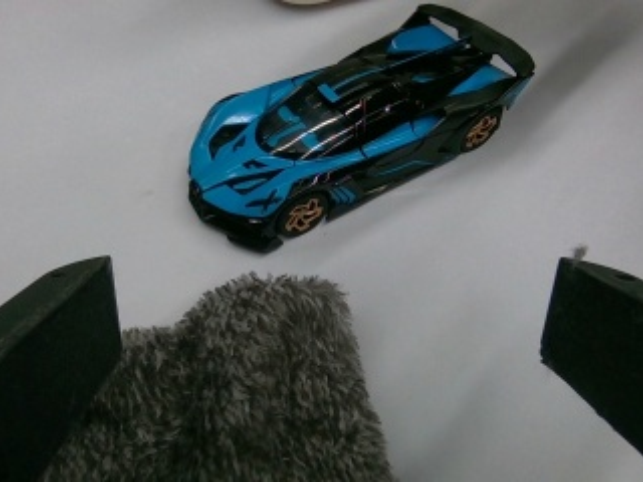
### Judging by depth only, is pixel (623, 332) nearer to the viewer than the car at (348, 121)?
Yes.

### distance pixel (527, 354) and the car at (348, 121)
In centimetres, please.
10.6 cm.

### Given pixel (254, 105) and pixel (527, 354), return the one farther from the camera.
Pixel (254, 105).

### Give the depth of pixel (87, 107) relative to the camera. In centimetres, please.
22.9 cm.

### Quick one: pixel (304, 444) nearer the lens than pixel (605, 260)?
Yes.

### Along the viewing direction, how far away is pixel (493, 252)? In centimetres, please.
17.2 cm.

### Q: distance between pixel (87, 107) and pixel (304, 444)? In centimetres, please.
21.0 cm.

